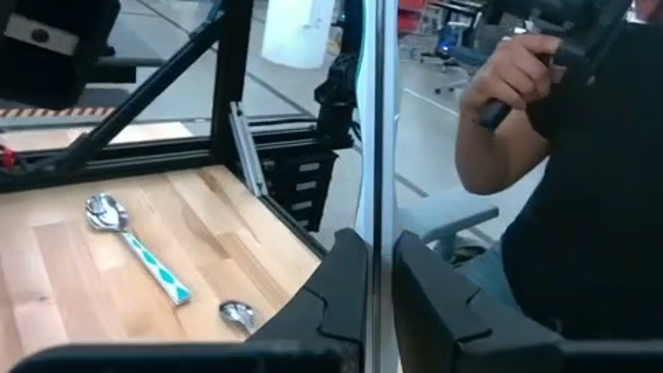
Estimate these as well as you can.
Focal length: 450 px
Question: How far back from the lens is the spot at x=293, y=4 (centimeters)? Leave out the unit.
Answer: 366

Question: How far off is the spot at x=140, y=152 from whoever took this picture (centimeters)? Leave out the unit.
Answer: 67

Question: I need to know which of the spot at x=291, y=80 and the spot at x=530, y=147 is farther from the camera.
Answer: spot at x=291, y=80

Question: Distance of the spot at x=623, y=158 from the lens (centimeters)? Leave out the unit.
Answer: 57

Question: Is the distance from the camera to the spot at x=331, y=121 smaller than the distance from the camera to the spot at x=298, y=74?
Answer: Yes.

